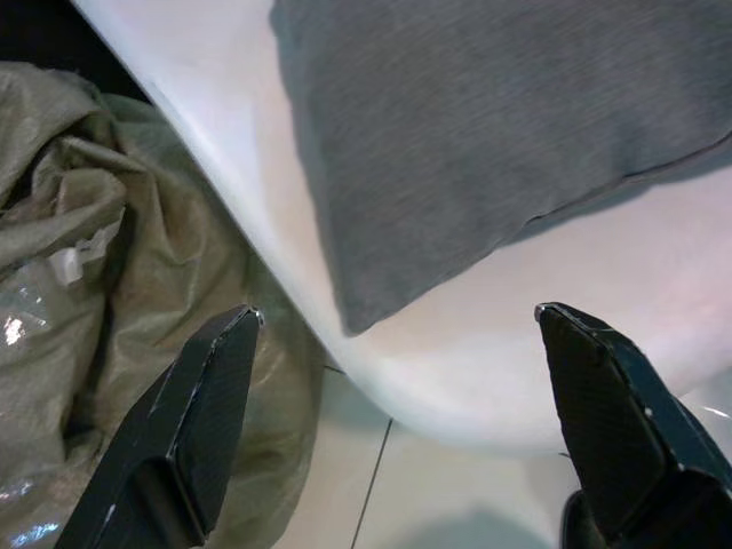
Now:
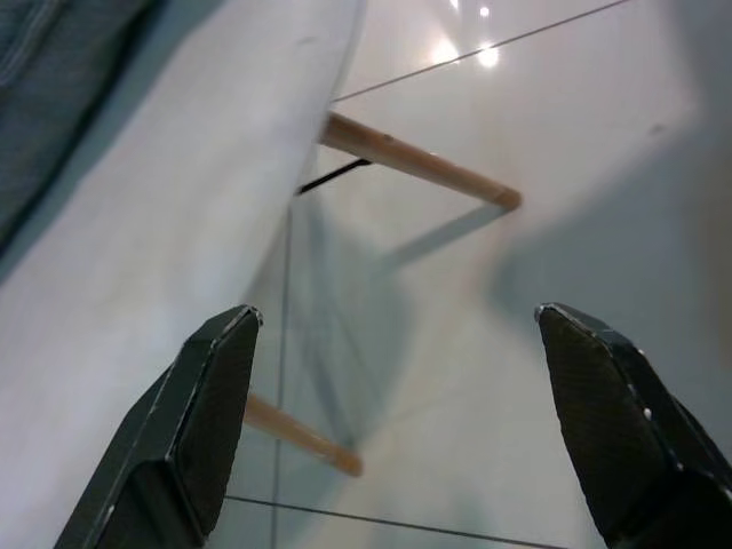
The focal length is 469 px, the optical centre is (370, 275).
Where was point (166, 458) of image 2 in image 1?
on the gripper
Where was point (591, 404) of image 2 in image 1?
on the gripper
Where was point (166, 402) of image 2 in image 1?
on the gripper
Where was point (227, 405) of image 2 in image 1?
on the gripper
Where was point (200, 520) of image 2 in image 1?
on the gripper
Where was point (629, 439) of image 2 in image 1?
on the gripper
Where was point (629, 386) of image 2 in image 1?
on the gripper
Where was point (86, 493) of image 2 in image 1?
on the gripper
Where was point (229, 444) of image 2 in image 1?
on the gripper
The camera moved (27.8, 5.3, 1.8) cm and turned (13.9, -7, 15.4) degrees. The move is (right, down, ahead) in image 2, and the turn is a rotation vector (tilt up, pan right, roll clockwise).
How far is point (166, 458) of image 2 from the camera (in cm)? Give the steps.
Match in image 1: it moves with the camera, so can't triangulate
Estimated depth: about 6.6 cm
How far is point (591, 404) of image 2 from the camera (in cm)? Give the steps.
Match in image 1: it moves with the camera, so can't triangulate
Estimated depth: about 8.5 cm
